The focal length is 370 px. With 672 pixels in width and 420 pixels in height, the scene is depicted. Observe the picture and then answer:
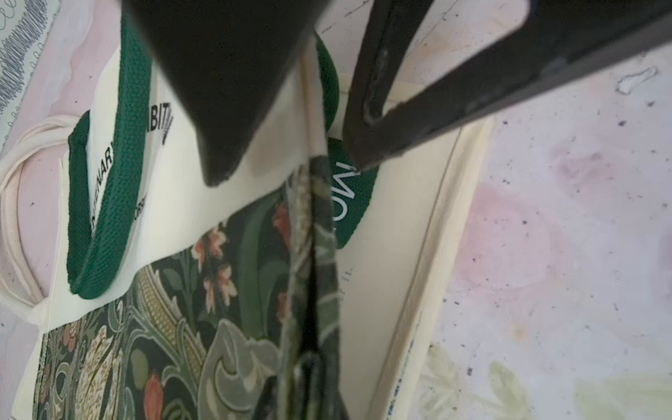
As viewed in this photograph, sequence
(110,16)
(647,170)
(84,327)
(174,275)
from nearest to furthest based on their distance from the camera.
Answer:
(174,275)
(647,170)
(84,327)
(110,16)

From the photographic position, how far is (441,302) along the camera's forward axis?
227 mm

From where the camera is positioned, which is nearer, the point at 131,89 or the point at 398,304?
the point at 131,89

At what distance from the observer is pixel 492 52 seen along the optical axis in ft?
0.238

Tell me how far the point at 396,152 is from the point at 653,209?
16.8cm

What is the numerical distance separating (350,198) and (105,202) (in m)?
0.137

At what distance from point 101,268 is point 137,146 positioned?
6.9 centimetres

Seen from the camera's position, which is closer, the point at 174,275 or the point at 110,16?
the point at 174,275

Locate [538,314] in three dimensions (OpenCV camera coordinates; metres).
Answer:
(0.103, 0.050, 0.209)

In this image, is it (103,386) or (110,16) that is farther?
(110,16)

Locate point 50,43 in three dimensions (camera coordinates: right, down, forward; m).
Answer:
(-0.353, -0.192, 0.416)

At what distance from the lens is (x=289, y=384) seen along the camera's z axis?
0.250 feet

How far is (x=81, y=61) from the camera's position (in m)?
0.388

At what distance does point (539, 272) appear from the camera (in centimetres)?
21.0

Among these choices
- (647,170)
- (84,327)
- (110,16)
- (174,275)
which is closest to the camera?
(174,275)

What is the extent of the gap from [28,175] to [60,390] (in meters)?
0.276

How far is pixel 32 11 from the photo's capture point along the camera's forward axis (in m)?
0.426

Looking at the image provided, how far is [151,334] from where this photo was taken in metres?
0.173

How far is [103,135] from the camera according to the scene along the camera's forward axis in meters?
0.216

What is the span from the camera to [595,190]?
0.205 meters

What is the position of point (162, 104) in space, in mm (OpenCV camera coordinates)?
(-87, -50, 177)

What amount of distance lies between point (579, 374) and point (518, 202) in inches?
3.25

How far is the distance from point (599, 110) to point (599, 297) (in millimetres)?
89
